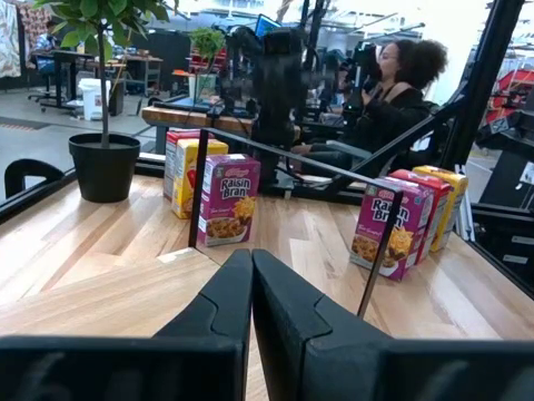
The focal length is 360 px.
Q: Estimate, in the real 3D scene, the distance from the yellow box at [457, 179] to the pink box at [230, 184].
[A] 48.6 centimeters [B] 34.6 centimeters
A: B
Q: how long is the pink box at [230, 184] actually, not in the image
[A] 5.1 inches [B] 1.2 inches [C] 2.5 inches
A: A
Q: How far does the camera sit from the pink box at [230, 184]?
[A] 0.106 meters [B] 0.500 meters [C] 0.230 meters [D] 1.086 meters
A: B
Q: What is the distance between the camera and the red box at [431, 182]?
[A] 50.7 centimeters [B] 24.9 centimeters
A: A
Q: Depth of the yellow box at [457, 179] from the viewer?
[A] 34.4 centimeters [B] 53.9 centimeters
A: B
